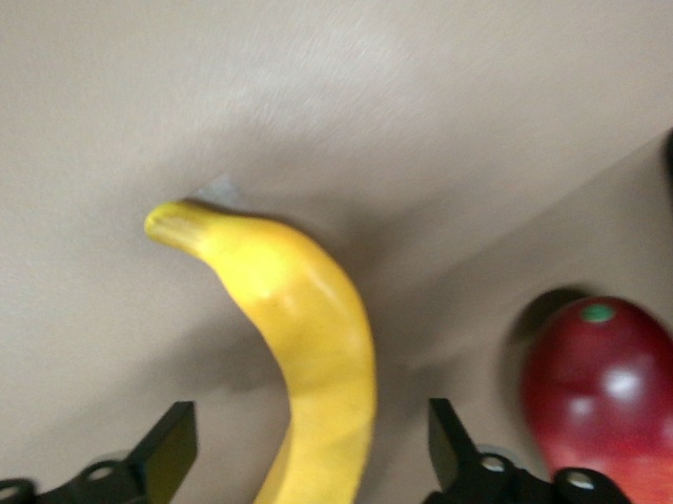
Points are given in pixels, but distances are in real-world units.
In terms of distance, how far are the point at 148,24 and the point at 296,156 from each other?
6.8cm

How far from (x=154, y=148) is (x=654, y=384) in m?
0.20

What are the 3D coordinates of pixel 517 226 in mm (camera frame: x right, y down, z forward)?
(75, -13, 171)

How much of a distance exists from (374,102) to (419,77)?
0.062 ft

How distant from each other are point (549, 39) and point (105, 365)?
22.3cm

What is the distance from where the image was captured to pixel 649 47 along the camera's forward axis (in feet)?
0.51

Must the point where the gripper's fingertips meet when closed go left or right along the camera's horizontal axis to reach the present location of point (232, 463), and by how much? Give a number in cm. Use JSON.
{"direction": "left", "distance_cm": 4.0}

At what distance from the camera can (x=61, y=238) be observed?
0.524ft

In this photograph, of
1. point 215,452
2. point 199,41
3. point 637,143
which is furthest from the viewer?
point 215,452

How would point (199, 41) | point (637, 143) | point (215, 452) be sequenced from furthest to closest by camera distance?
point (215, 452) → point (637, 143) → point (199, 41)

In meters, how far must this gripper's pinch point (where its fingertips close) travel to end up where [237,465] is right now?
0.06

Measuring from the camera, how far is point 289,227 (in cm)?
15.8

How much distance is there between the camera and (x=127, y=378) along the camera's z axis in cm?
17.7

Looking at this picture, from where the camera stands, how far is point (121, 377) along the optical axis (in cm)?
17.7

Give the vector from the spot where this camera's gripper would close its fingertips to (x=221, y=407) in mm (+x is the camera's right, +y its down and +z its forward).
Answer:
(-43, 6, 20)

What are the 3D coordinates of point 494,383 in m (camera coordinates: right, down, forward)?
(0.072, 0.059, 0.189)

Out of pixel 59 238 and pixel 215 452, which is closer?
pixel 59 238

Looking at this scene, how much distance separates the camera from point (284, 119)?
15.4cm

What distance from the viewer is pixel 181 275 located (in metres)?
0.17

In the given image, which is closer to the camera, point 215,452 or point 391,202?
point 391,202

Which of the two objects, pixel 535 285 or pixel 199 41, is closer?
pixel 199 41

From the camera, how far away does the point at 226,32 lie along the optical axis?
0.14 metres

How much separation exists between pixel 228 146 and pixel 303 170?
30 millimetres

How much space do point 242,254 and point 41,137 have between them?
0.09 metres

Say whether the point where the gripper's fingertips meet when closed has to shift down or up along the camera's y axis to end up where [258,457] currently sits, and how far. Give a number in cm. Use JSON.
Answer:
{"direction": "down", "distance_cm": 3.3}

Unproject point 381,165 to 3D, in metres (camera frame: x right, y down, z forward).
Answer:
(0.016, -0.036, 0.161)

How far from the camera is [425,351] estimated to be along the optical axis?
0.18 meters
